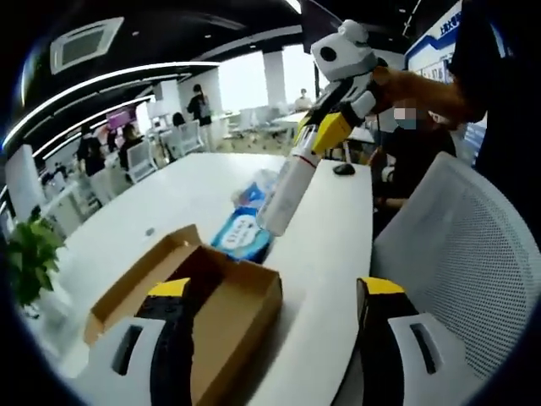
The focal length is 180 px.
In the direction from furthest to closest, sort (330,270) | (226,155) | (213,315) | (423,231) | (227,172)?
(226,155), (227,172), (330,270), (213,315), (423,231)

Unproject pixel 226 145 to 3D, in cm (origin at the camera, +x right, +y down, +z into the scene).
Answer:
(-119.8, -134.6, 404.6)

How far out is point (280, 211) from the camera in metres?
0.174

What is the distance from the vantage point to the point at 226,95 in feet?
16.083

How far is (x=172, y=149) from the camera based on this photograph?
279.5 cm

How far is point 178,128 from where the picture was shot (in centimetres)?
255.6

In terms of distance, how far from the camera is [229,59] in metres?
4.222

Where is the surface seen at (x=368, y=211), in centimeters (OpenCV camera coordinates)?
(27.0, 2.7, 47.5)

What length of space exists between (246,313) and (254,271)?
8.6 centimetres

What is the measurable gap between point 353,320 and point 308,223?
0.272 m

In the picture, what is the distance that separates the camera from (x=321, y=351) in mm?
196

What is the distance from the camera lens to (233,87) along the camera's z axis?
4704 millimetres

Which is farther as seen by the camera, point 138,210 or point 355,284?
point 138,210

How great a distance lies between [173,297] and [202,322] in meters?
0.244

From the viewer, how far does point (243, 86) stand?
462.4 centimetres

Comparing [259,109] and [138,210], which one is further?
[259,109]

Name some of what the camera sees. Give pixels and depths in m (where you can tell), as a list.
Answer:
- white table (325, 245): 0.387 m
- white mesh chair (461, 245)

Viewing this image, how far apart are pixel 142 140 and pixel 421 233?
119.11 inches
